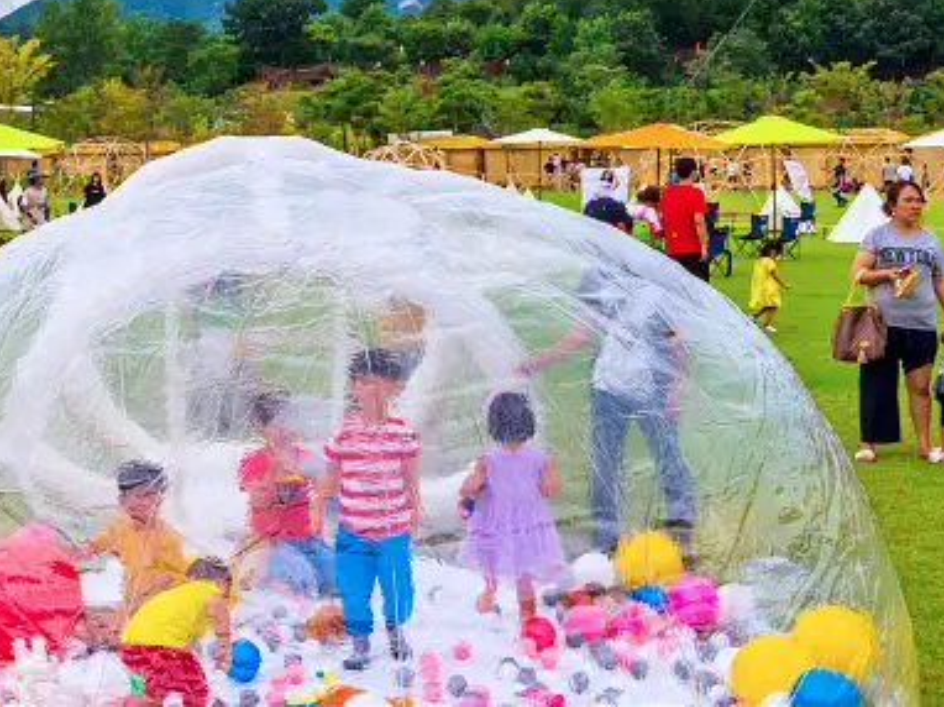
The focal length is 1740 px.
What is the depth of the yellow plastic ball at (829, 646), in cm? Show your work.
Edge pixels: (792, 624), (878, 657)
Actual size ≈ 29.2 cm
Size in pixels = √((878 - 792)² + (657 - 624)²) = 92 px
Distance = focal length · actual size / size in pixels = 1740 · 29.2 / 92 = 552.3 cm
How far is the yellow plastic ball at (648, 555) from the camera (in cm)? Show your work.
Edge pixels: (612, 560), (684, 561)
Actual size ≈ 23.4 cm
Size in pixels = √((684 - 612)² + (561 - 560)²) = 72 px
Distance = focal length · actual size / size in pixels = 1740 · 23.4 / 72 = 565.5 cm
